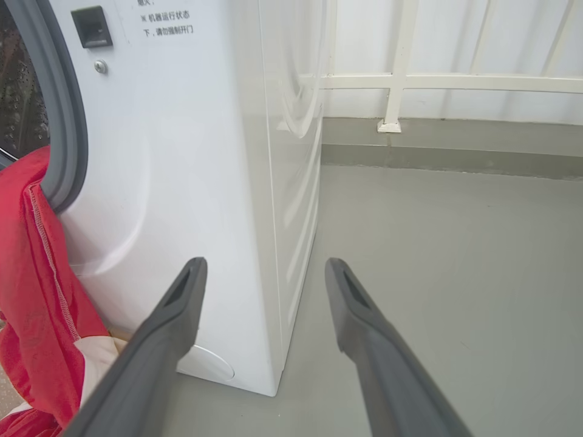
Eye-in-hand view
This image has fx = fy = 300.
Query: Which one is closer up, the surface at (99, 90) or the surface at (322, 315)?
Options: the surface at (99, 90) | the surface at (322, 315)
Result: the surface at (99, 90)
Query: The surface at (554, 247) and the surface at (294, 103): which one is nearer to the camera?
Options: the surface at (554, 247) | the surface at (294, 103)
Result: the surface at (294, 103)
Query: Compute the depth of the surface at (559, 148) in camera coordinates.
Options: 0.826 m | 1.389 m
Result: 0.826 m
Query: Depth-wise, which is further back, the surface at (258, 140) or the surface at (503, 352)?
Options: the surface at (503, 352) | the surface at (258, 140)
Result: the surface at (503, 352)
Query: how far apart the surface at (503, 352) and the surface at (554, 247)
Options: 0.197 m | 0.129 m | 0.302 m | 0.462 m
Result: 0.302 m
